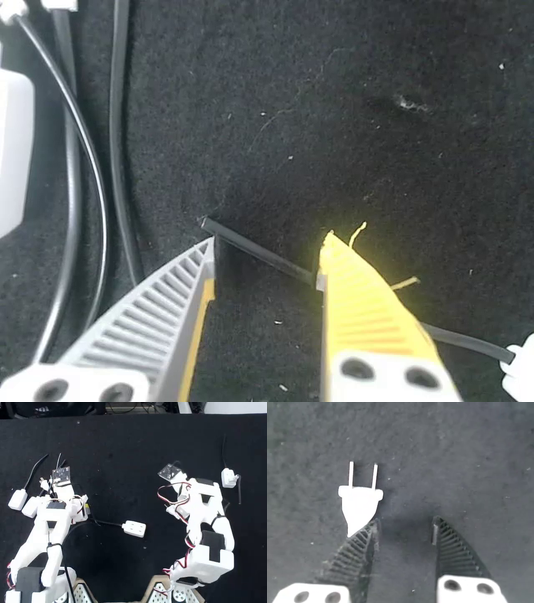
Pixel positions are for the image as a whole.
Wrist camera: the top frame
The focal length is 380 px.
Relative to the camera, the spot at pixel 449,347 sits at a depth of 5.9 in.
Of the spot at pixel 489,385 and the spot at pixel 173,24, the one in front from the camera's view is the spot at pixel 173,24.
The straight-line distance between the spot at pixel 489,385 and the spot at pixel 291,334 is 3.4 in.
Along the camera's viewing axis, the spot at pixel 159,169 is 5.1 in out.
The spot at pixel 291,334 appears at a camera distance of 5.6 in.
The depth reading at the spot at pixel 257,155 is 5.2 in.
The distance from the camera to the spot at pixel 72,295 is 5.2 in.
